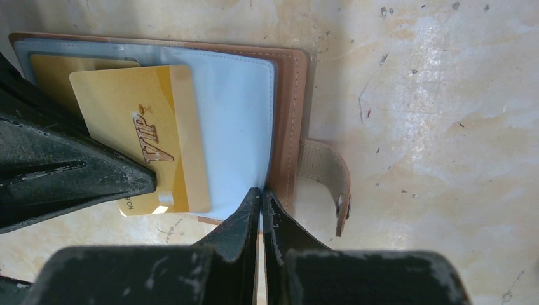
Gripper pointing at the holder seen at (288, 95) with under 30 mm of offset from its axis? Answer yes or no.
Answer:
no
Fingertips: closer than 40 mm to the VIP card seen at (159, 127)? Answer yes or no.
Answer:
no
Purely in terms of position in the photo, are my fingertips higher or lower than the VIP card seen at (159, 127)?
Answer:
lower
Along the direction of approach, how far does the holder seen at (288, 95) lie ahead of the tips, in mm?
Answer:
23 mm
